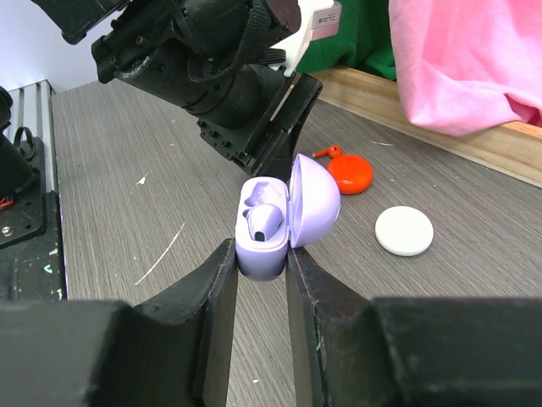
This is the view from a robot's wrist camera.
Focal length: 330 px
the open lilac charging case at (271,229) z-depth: 0.12 m
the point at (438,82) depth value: 0.32 m
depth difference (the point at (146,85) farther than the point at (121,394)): 0.17 m
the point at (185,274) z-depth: 0.31 m
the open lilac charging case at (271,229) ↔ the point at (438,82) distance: 0.28 m
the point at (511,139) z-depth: 0.32 m
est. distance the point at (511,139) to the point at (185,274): 0.34 m
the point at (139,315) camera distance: 0.04 m
